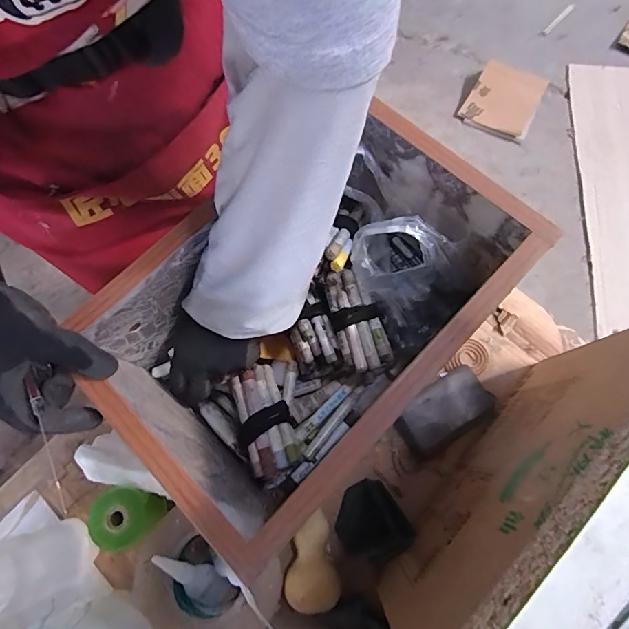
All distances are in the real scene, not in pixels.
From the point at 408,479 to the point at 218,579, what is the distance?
8.93 inches

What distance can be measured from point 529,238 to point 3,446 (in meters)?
1.305

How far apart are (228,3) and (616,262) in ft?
4.227

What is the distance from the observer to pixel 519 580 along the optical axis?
0.409ft

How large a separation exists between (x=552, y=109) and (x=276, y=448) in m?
1.495

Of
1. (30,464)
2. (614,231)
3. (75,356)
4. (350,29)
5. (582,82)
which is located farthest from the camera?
(582,82)

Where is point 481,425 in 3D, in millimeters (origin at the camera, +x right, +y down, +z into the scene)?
(195, 130, 477)

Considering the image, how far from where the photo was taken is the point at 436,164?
0.358 metres

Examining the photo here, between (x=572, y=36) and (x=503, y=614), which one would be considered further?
(x=572, y=36)

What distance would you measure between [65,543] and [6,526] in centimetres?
9.7

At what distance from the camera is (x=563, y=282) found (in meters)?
1.219

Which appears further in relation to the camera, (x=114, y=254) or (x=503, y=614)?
(x=114, y=254)

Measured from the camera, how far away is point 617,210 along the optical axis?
119.2 centimetres

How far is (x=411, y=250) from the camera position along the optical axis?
456 mm

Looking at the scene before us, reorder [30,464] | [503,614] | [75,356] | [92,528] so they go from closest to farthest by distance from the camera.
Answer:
1. [503,614]
2. [75,356]
3. [92,528]
4. [30,464]

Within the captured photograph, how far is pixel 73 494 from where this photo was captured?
1.551ft

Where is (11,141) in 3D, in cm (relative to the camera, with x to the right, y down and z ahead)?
(-24.4, -13.9, 32.8)

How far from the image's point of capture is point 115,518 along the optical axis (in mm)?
409

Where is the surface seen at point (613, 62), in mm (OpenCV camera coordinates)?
(987, -832, 1347)

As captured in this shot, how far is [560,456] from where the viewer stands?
272 mm

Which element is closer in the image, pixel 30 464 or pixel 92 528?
pixel 92 528

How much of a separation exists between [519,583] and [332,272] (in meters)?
0.335

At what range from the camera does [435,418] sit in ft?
1.513
